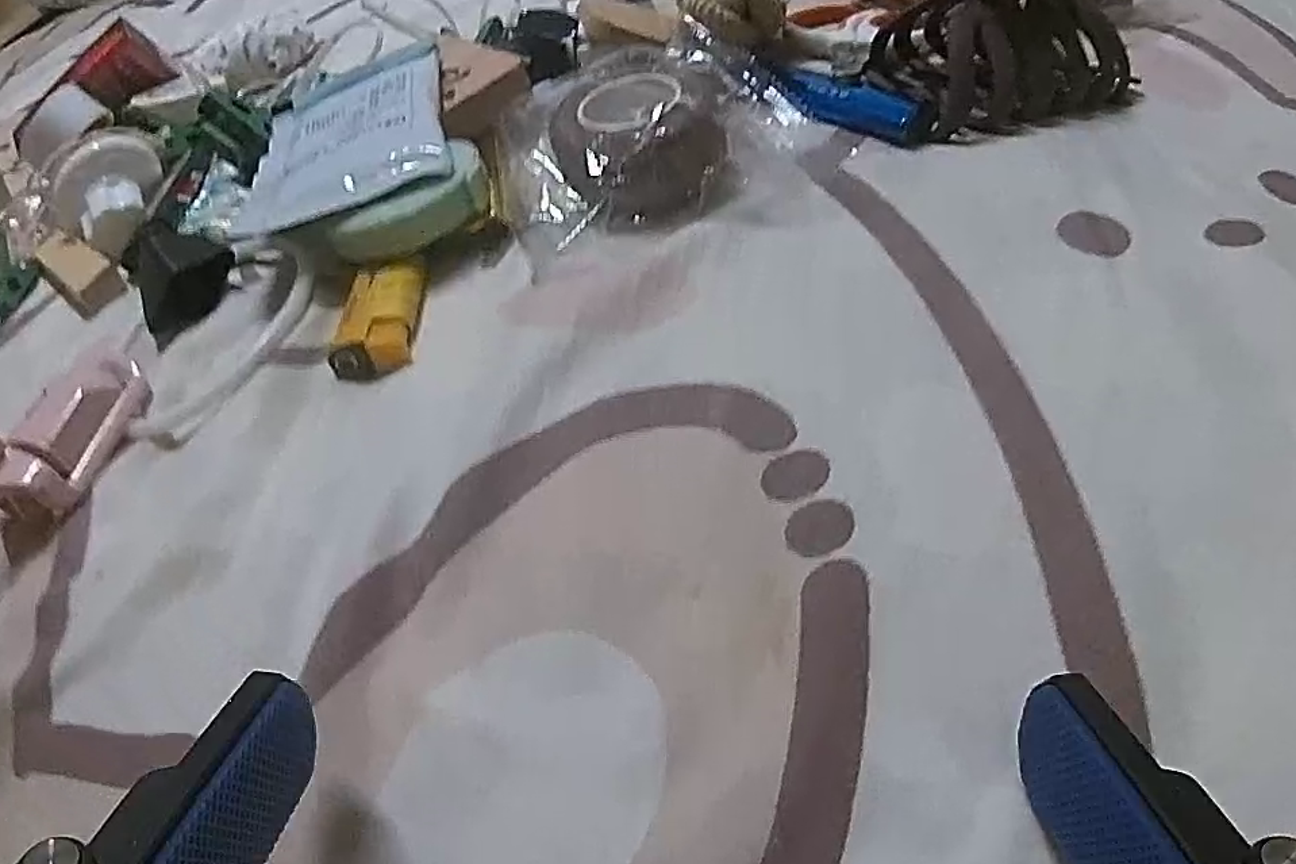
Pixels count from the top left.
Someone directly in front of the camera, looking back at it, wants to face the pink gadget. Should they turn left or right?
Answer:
right
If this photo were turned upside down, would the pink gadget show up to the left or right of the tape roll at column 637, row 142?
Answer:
right
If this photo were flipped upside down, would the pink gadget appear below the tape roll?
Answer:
no
